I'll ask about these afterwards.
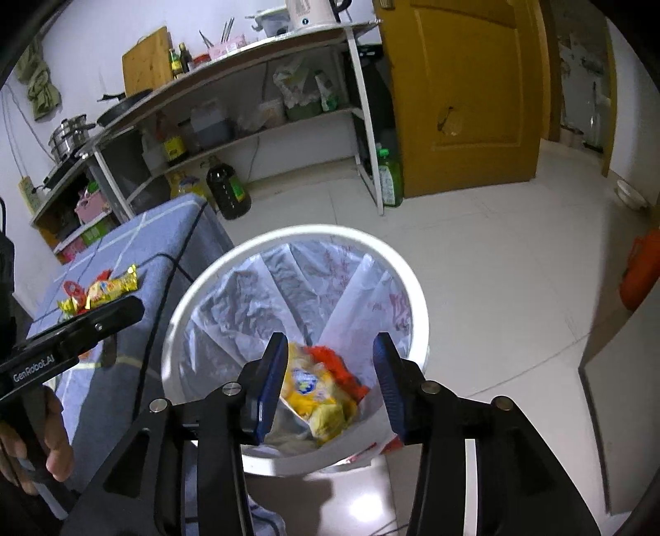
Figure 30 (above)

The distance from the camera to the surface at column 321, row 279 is 29.6 cm.
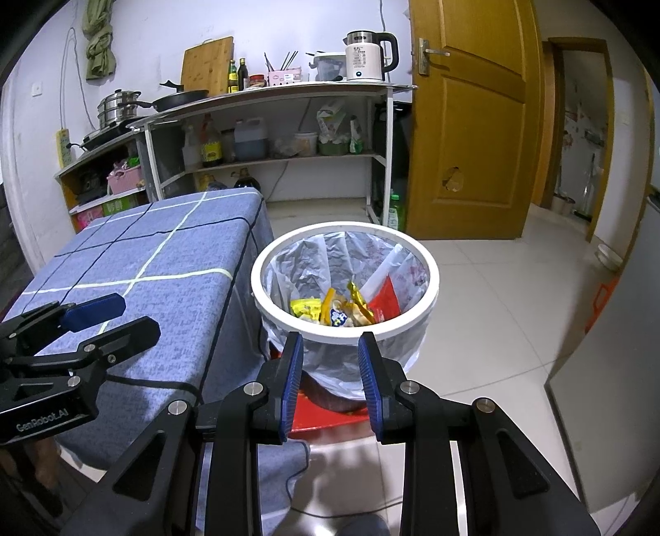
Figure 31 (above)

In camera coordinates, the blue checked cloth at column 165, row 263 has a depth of 30.0 cm.
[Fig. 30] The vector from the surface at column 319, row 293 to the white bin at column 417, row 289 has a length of 14.5 cm.
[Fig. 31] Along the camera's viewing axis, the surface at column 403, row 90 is 74.1 cm out.
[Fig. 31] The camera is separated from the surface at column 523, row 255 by 107.3 cm.
